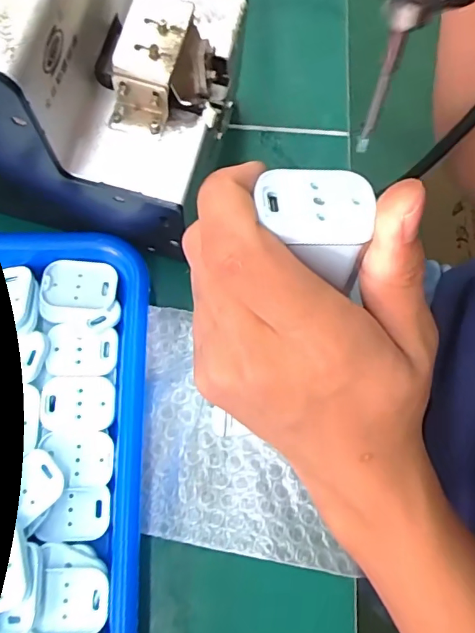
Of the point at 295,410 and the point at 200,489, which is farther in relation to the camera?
the point at 200,489

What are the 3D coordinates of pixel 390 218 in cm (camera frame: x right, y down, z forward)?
(4.5, -2.9, 14.6)

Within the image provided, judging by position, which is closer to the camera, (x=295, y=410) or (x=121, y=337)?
(x=295, y=410)

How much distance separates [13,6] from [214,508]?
0.774 ft

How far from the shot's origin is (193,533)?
0.26 metres

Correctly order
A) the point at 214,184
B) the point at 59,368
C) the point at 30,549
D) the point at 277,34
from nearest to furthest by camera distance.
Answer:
the point at 214,184 → the point at 30,549 → the point at 59,368 → the point at 277,34

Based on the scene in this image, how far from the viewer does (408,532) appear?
20.4 cm

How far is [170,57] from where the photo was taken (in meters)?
0.22

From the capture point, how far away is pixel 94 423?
26.3 cm

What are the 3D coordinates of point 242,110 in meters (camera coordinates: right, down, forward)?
(0.003, -0.137, 0.328)

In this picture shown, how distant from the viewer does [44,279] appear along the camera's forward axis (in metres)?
0.27

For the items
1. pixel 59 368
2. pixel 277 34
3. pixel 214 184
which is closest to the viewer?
pixel 214 184

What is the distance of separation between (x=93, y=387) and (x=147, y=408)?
0.101 feet

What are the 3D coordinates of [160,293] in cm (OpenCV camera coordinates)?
(-4.6, -1.3, 29.5)

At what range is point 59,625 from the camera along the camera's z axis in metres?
0.23

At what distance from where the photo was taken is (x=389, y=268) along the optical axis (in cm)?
15.3

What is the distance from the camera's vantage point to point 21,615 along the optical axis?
229 mm

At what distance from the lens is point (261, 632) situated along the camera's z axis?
267 millimetres

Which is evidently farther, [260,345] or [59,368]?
[59,368]

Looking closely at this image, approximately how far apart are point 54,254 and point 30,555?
15.4 cm

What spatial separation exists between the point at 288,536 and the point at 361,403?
118mm

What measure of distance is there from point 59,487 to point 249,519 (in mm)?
98

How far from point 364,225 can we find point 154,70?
0.12 meters
